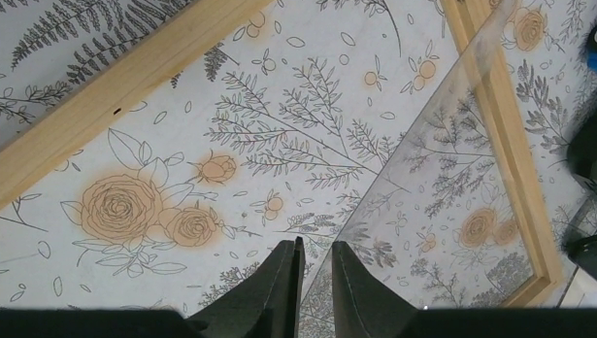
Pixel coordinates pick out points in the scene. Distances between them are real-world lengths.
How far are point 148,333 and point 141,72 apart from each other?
0.193 metres

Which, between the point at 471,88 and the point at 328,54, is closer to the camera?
the point at 328,54

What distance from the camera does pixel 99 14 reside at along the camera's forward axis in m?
0.194

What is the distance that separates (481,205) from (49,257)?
0.308 metres

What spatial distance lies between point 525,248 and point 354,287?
1.197 ft

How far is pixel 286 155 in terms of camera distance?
25.5cm

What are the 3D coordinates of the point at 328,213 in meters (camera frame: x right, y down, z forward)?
(0.021, 0.030, 0.283)

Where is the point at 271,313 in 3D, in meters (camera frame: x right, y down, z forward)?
(-0.005, 0.027, 0.077)

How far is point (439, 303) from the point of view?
0.370 meters

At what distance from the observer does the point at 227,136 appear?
0.777ft

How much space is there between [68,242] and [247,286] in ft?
0.558

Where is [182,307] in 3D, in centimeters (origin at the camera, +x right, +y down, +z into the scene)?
(-7.4, 8.9, 26.8)

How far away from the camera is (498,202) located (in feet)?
1.134

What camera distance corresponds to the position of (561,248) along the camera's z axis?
1.358 feet

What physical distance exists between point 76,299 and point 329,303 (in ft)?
0.565

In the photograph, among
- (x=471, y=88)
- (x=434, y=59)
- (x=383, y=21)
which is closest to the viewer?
(x=383, y=21)

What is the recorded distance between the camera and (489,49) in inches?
11.02

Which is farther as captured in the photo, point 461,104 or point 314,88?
point 461,104

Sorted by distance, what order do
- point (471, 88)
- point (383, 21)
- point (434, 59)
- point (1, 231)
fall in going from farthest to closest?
point (471, 88) → point (434, 59) → point (383, 21) → point (1, 231)

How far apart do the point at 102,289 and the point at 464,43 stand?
270mm

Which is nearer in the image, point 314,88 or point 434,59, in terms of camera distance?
point 314,88

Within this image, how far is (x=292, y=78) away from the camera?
0.238 meters

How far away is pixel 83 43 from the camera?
0.642 ft
